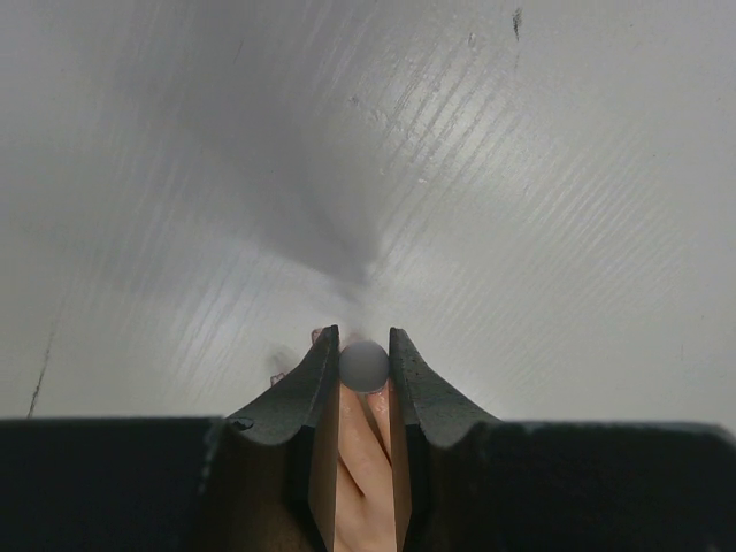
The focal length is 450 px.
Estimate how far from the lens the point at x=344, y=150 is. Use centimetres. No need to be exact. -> 14 cm.
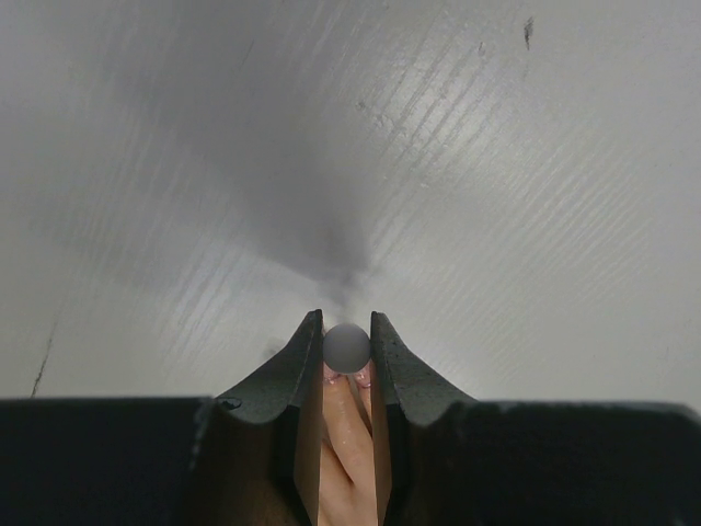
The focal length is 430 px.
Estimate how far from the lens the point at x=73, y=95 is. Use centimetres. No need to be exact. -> 11 cm.
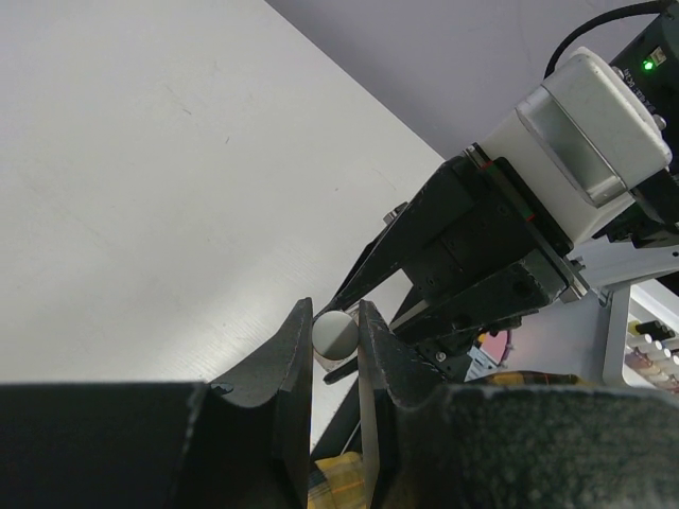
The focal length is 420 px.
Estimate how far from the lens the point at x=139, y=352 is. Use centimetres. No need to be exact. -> 45 cm.
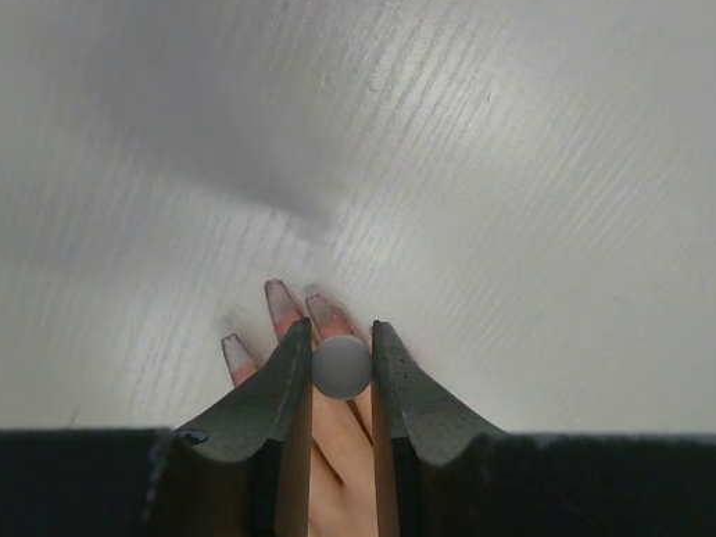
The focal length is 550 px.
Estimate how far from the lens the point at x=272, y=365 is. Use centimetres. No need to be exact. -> 11 cm.
